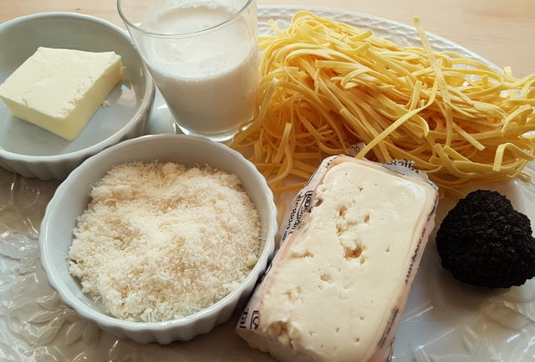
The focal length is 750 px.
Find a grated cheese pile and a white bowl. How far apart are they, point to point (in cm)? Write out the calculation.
Grated cheese pile: at (164, 241), depth ~ 36.0 cm
White bowl: at (78, 203), depth ~ 38.9 cm
Offset in the image plane ~ 5.2 cm
Depth offset = 38.9 - 36.0 = 2.9 cm
Distance = sqrt(offset in the image plane**2 + depth offset**2) = sqrt(5.2**2 + 2.9**2) = 6.0 cm
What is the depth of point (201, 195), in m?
0.382
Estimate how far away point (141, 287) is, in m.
0.351
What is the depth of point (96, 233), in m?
0.372
